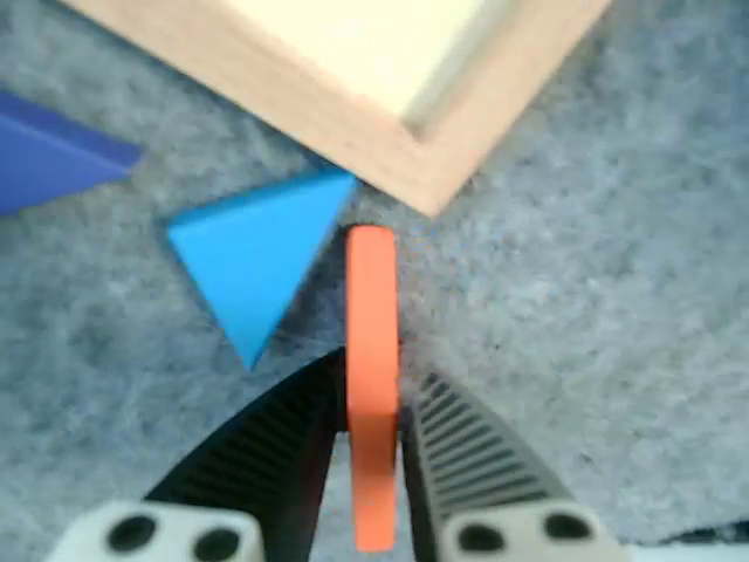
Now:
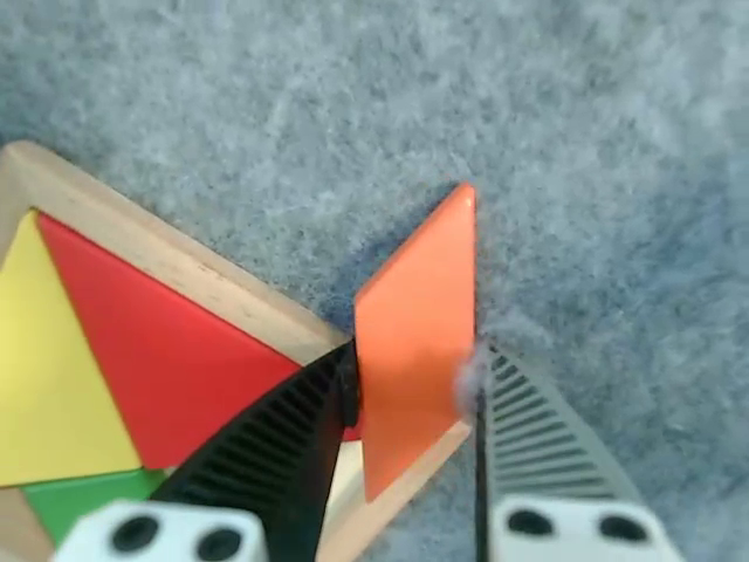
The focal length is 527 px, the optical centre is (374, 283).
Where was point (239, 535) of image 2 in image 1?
on the gripper
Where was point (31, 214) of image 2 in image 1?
out of view
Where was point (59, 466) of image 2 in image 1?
out of view
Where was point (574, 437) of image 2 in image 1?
on the gripper
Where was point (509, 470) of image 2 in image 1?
on the gripper
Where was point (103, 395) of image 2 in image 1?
out of view
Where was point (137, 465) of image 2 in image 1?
out of view
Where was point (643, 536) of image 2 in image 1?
on the gripper
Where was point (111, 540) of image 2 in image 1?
on the gripper
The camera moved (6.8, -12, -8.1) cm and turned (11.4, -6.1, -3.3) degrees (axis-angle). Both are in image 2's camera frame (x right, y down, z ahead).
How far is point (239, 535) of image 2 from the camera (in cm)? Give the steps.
Match in image 1: it moves with the camera, so can't triangulate
Depth ≈ 7.3 cm
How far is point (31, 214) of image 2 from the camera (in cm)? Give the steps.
Match in image 1: out of view, so can't triangulate
Depth ≈ 10.9 cm
